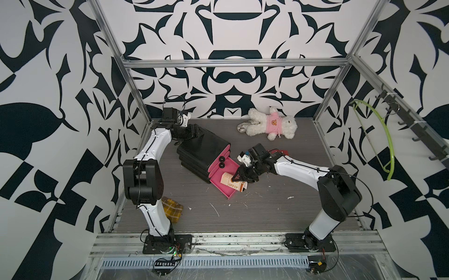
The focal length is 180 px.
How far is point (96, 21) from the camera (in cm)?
77.5
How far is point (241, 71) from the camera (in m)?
1.003
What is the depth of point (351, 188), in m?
0.488
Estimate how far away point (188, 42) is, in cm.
88.1
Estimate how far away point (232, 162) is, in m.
0.973
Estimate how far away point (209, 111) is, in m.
1.224
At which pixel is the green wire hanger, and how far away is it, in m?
(392, 167), 0.671 m
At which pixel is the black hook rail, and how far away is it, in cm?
(425, 136), 55.8 cm
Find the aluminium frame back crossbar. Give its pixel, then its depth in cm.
(164, 62), 94.5 cm
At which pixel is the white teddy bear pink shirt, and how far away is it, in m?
(272, 124), 1.088 m
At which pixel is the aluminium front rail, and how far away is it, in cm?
(124, 243), 76.9 cm
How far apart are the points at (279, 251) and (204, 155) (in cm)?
51.6
